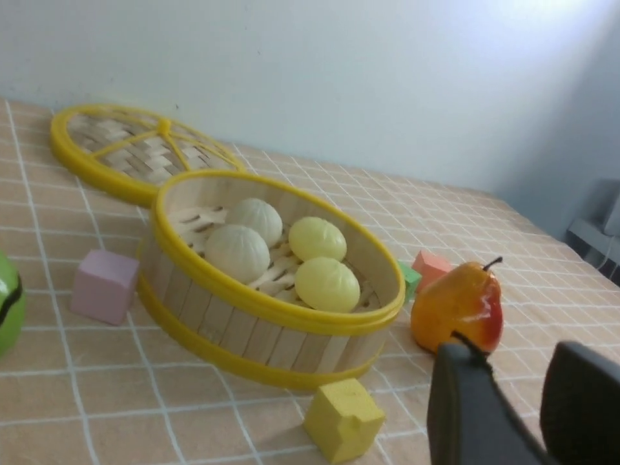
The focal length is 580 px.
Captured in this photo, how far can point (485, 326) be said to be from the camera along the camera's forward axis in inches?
20.00

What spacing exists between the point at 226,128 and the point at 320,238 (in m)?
0.354

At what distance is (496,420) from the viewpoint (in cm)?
8.9

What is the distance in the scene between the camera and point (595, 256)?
1.287m

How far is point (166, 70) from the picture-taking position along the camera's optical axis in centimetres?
73.1

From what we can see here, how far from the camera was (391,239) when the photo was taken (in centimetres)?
75.4

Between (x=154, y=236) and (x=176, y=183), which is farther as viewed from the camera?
(x=176, y=183)

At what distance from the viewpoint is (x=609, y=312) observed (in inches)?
33.86

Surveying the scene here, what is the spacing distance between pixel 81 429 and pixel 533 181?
1.115m

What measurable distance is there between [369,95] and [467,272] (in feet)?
1.512

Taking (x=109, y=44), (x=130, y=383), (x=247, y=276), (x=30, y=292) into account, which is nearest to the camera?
(x=130, y=383)

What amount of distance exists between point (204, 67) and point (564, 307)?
57.6 cm

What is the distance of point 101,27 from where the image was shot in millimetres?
666

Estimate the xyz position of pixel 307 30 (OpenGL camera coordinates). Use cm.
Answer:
(-0.3, 27.3, -79.4)

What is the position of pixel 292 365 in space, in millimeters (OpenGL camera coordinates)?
(-12, -94, -413)

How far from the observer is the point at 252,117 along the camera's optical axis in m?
0.832

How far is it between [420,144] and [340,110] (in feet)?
0.645

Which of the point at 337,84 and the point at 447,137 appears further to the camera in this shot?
the point at 447,137

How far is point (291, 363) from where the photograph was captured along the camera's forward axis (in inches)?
16.21

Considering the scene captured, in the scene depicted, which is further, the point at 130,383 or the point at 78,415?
the point at 130,383

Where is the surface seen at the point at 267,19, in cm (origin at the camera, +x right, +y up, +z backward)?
(-5.6, 27.5, -75.7)

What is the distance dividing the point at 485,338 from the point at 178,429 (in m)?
0.282

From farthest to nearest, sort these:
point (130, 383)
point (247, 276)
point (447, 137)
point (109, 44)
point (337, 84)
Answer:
point (447, 137)
point (337, 84)
point (109, 44)
point (247, 276)
point (130, 383)
